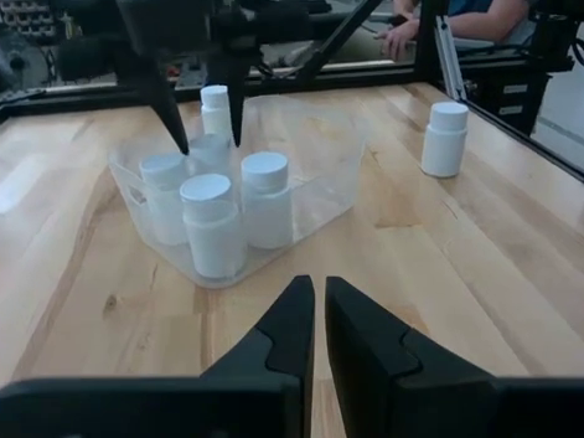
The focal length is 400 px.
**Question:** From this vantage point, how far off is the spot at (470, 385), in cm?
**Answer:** 3.9 cm from the camera.

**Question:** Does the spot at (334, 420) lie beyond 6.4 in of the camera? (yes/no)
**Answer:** yes

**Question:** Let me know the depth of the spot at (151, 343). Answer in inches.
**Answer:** Around 10.4 in.

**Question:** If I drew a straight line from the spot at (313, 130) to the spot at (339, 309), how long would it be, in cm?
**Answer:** It's about 41.2 cm.

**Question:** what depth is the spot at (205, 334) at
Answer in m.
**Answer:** Its depth is about 0.270 m.

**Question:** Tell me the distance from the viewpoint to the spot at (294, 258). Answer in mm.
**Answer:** Around 332 mm.

